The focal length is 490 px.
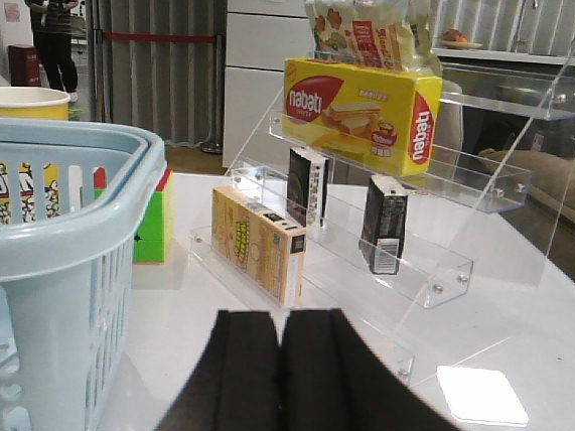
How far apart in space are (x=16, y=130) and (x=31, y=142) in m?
0.014

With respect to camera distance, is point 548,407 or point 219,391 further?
point 548,407

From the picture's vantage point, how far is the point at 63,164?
39.2 cm

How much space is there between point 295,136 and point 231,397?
517 mm

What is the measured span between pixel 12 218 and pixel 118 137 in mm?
111

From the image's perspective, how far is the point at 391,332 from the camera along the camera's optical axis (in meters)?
0.485

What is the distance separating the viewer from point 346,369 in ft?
0.296

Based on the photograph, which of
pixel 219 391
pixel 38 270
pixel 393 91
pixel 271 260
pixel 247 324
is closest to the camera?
pixel 219 391

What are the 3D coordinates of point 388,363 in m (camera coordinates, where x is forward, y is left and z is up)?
(0.436, -0.087, -0.128)

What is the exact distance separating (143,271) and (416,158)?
0.321 metres

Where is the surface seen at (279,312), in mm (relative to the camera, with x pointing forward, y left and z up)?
(495, 8, -97)

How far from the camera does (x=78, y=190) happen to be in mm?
400

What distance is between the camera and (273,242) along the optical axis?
1.613 ft

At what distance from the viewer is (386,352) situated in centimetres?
45.0

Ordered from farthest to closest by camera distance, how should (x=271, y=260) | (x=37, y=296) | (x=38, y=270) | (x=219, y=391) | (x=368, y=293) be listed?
(x=368, y=293) > (x=271, y=260) > (x=37, y=296) > (x=38, y=270) > (x=219, y=391)

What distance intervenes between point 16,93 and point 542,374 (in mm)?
634

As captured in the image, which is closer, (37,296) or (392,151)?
(37,296)

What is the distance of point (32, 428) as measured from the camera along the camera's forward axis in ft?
0.860

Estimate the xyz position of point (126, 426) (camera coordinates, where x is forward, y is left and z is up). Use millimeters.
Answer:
(351, 114, -149)

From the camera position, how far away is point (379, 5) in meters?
0.466

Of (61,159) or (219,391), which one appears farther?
(61,159)

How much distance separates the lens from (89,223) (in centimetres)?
22.0

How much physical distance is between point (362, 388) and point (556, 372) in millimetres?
445
